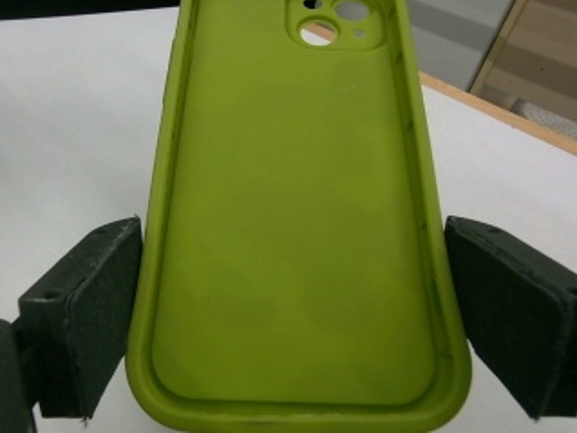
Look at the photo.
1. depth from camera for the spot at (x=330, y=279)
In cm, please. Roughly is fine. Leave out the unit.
9
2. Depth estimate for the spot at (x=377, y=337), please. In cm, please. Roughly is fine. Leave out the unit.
9
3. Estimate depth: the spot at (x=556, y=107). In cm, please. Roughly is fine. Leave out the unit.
127
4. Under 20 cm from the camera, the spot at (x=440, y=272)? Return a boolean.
True
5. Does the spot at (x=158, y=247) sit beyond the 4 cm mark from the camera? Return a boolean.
True
